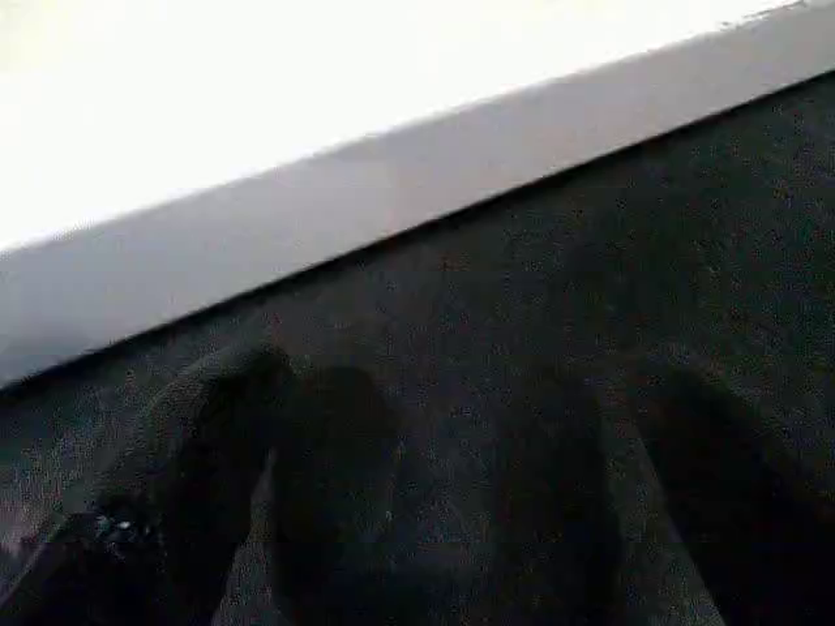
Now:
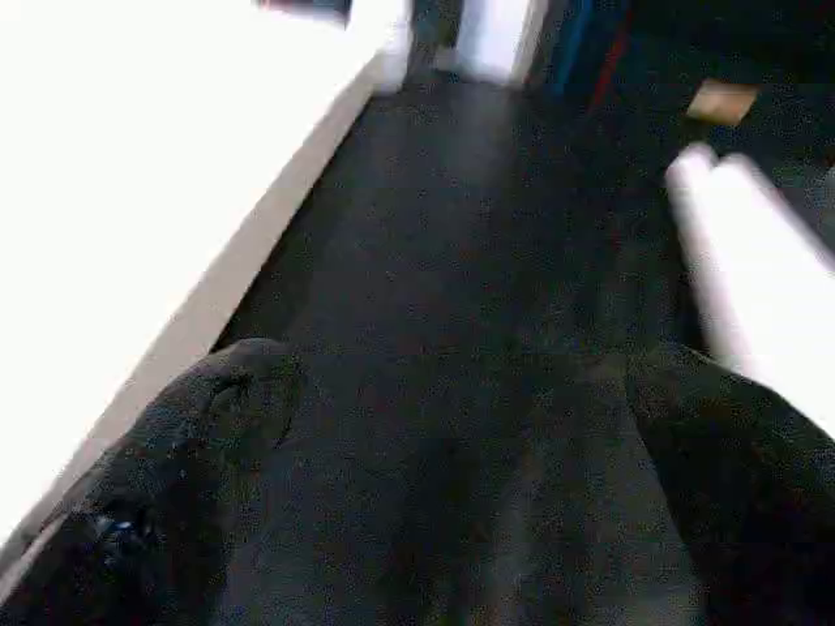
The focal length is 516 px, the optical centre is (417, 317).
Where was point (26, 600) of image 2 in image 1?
on the gripper
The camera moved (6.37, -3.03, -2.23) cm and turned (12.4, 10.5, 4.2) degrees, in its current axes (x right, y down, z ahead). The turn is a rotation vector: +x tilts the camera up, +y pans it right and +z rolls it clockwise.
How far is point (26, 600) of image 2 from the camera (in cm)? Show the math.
In image 1: it moves with the camera, so can't triangulate
Estimated depth ≈ 5.0 cm
